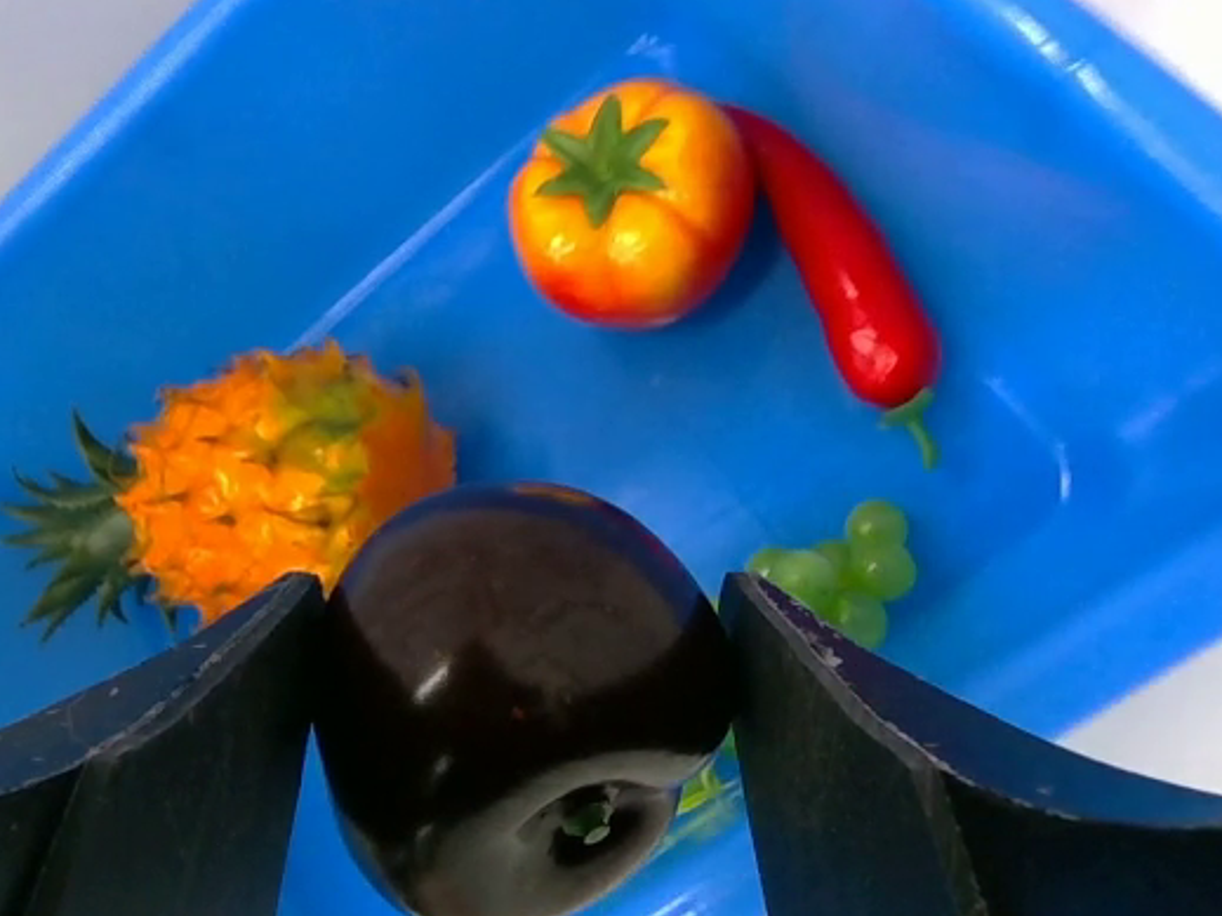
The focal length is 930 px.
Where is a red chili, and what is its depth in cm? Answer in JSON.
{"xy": [879, 330], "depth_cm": 27.9}
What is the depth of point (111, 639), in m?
0.376
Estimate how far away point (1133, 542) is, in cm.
19.7
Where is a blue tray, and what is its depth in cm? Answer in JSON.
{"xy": [293, 175], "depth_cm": 33.8}
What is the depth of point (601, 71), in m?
0.365
